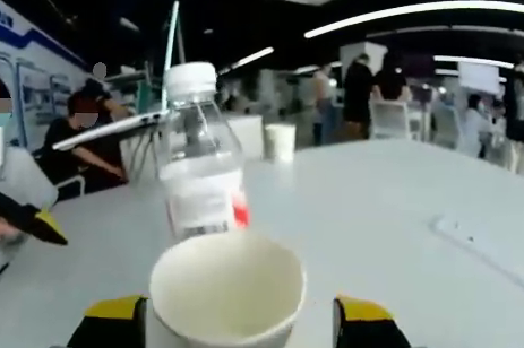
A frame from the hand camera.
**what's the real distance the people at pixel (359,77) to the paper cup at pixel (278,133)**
2.94 m

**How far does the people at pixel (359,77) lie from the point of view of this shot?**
2.61 m

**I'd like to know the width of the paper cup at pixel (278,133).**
0.07 m

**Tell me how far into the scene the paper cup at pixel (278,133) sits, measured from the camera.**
0.54 m

